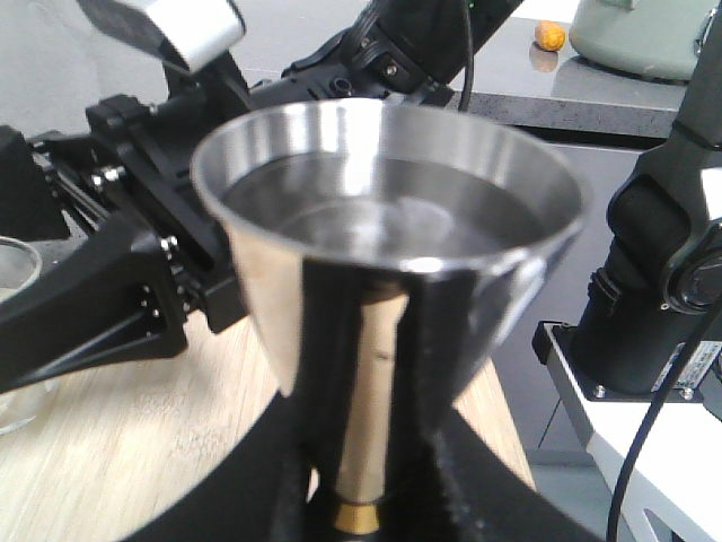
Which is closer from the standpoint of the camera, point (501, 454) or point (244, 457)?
point (244, 457)

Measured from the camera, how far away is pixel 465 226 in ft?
0.312

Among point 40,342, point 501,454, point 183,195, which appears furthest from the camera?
point 501,454

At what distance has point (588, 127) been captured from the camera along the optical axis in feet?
2.539

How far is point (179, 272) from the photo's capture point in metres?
0.192

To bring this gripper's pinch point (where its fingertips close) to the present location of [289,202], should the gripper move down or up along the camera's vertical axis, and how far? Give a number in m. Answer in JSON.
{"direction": "up", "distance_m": 0.040}

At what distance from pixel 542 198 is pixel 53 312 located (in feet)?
0.515

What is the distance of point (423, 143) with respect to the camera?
0.314 ft

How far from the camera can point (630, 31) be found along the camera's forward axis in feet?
2.753

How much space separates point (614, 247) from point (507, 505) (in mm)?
384

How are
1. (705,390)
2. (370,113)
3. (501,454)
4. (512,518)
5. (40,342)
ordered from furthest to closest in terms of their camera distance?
(705,390) > (501,454) > (40,342) > (370,113) > (512,518)

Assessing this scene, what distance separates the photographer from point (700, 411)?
433 millimetres

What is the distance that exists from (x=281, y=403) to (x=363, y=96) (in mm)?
218

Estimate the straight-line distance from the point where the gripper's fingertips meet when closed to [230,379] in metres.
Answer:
0.144

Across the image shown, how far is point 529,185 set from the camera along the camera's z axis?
0.087 m

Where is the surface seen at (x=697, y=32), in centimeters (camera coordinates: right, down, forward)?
(47.9, -30.8, 80.0)

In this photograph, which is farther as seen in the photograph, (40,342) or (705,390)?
(705,390)

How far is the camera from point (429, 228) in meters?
0.097

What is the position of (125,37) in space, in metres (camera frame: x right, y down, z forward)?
(-0.089, -0.079, 0.211)

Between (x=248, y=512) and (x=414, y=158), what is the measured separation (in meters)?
0.060

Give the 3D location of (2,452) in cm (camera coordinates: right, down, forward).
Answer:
(-13.1, 7.5, 20.5)

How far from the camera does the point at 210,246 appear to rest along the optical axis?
193mm

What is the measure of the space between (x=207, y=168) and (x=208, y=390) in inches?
7.34

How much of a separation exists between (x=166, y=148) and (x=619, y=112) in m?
0.710

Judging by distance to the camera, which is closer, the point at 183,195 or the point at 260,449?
the point at 260,449

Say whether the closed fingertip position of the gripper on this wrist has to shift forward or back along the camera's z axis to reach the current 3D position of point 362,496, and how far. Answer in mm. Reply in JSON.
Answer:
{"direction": "back", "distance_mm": 32}

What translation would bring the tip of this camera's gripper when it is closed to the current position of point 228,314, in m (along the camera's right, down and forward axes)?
(-0.048, -0.009, 0.084)
